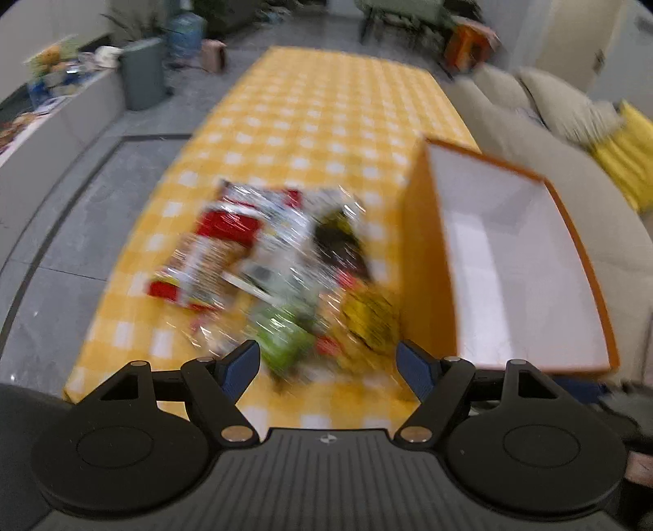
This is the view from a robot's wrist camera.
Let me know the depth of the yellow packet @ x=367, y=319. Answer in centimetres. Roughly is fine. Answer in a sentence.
The yellow packet @ x=367, y=319 appears at a camera distance of 28 cm.
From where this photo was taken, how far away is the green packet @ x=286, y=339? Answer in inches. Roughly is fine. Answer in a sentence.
The green packet @ x=286, y=339 lies at roughly 10 in from the camera.
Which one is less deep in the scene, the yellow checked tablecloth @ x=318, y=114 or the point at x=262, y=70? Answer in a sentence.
Of the yellow checked tablecloth @ x=318, y=114 and the point at x=262, y=70, the shallower in depth is the yellow checked tablecloth @ x=318, y=114.
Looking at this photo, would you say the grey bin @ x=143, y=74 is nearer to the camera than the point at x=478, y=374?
Nope
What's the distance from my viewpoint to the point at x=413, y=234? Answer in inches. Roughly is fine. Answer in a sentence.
Relative to the camera, the point at x=413, y=234 sits at a depth of 13 in.
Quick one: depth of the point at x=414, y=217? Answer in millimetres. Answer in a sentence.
The point at x=414, y=217 is at a depth of 340 mm.
